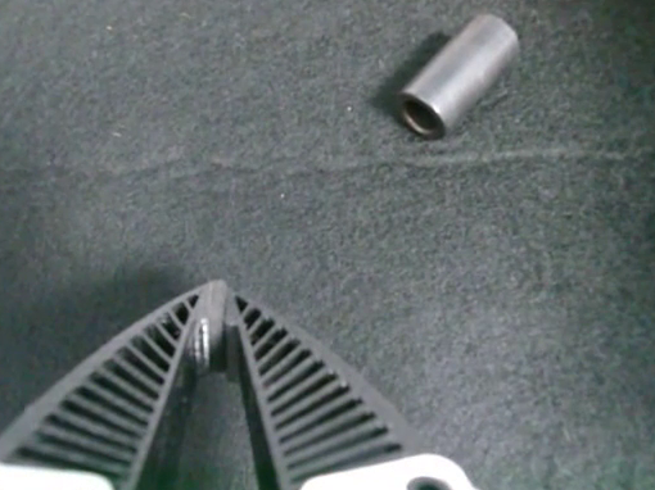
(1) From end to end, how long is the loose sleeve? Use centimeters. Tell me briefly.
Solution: 4.0 cm end to end.
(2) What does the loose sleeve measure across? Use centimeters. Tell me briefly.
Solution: I'd estimate 1.8 cm.
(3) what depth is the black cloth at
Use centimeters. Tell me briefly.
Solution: The black cloth sits about 18.4 cm away.
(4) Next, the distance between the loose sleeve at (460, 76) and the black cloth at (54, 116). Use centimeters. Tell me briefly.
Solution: Estimated: 12.3 cm.
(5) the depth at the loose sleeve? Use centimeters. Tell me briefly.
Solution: Around 16.6 cm.
